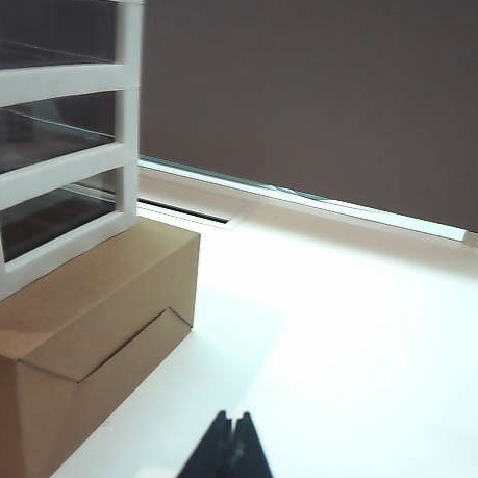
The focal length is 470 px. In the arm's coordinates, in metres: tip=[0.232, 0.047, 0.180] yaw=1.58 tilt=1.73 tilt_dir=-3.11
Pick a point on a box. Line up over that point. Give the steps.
Box: pixel (77, 332)
Where the gripper would land: below the picture
Error right in the picture ≈ -0.088 m
Error up in the picture ≈ 0.137 m
Picture right, in the arm's axes = (cos(yaw), sin(yaw)) = (cos(1.58), sin(1.58)) = (-0.009, 1.000)
Picture up, in the arm's axes = (-sin(yaw), cos(yaw)) = (-1.000, -0.009)
Move = error right · picture right + error up · picture up = -0.088 · (-0.009, 1.000) + 0.137 · (-1.000, -0.009) = (-0.136, -0.089) m
New position = tip + move = (0.232, 0.047) + (-0.136, -0.089) = (0.096, -0.042) m
Distance to move = √((-0.136)² + (-0.089)²) = 0.163 m
Lined up before moving (within 0.02 m)? 0.163 ≥ 0.02, so no
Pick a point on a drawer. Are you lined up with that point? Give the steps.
Drawer: pixel (45, 134)
Where the gripper would land: below the picture
Error right in the picture ≈ -0.129 m
Error up in the picture ≈ 0.195 m
Picture right, in the arm's axes = (cos(yaw), sin(yaw)) = (cos(1.58), sin(1.58)) = (-0.009, 1.000)
Picture up, in the arm's axes = (-sin(yaw), cos(yaw)) = (-1.000, -0.009)
Move = error right · picture right + error up · picture up = -0.129 · (-0.009, 1.000) + 0.195 · (-1.000, -0.009) = (-0.194, -0.131) m
New position = tip + move = (0.232, 0.047) + (-0.194, -0.131) = (0.038, -0.084) m
Distance to move = √((-0.194)² + (-0.131)²) = 0.234 m
Lined up (within 0.02 m)? 0.234 ≥ 0.02, so no
